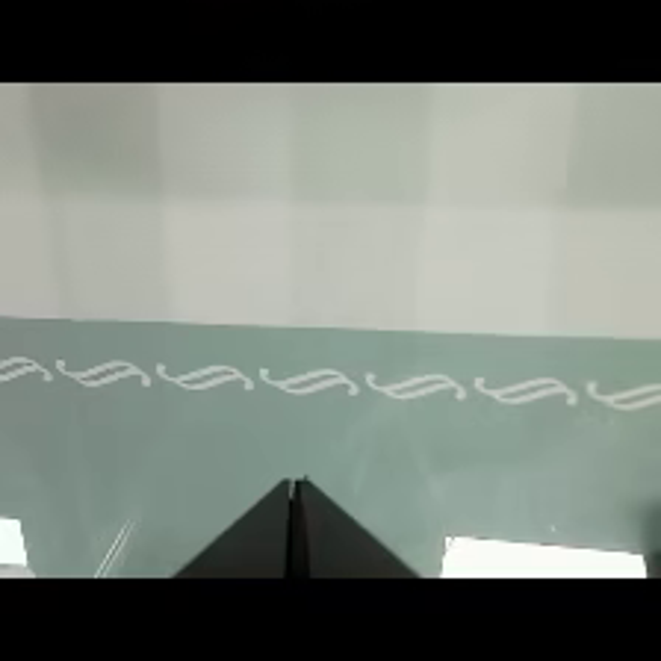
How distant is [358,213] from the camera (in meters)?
0.221

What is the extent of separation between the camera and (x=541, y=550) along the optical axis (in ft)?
0.855

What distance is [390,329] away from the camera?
0.773 feet

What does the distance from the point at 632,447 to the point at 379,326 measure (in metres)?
0.101

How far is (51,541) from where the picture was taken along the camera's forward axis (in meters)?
0.282

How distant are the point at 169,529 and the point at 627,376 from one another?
0.595ft

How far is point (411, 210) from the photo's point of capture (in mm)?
219

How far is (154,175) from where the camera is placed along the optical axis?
0.221 metres

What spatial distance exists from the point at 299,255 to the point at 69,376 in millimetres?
98

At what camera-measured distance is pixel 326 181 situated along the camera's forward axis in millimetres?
218

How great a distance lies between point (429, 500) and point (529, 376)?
0.193 ft

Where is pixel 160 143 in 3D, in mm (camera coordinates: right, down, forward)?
(-40, -72, 217)

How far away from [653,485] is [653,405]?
3.0 centimetres

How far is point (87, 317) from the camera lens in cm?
24.2

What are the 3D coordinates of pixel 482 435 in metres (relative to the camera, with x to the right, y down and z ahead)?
(0.070, 0.024, 0.241)

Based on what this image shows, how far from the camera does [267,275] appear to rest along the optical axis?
23.0 centimetres

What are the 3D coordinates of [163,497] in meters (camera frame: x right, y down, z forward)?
(-0.049, 0.052, 0.269)

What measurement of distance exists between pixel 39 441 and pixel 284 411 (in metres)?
0.097
